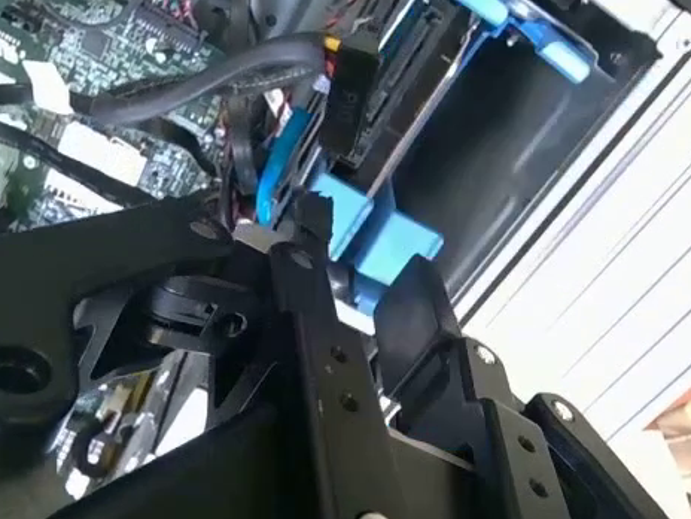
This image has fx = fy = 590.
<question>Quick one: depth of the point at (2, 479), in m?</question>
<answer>0.063 m</answer>
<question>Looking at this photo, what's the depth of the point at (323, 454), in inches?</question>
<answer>2.8 in</answer>
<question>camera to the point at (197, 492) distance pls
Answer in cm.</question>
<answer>6.6 cm</answer>
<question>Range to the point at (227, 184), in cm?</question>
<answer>26.6 cm</answer>
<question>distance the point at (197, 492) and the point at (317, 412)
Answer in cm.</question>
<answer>1.8 cm</answer>
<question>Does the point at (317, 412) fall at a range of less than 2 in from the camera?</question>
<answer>no</answer>
